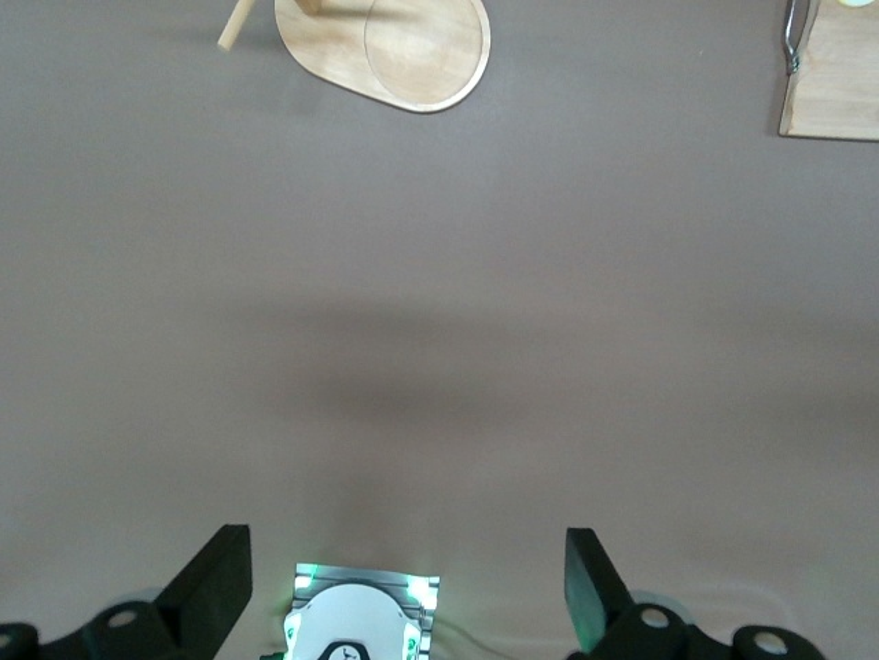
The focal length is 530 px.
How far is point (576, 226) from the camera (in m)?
0.604
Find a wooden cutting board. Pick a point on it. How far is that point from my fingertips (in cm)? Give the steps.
Where the fingertips would meet: at (410, 537), depth ~ 16.4 cm
Wooden cutting board: at (414, 55), depth ~ 54.5 cm
Ahead = object depth - fingertip depth = 54.5 - 16.4 = 38.1 cm
Right of the fingertips ~ -2.0 cm
Down from the fingertips ~ -35.1 cm
Distance = sqrt(ahead**2 + right**2 + down**2) = sqrt(38.1**2 + (-2.0)**2 + (-35.1)**2) = 51.8 cm
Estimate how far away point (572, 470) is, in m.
0.692
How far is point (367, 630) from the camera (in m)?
0.673
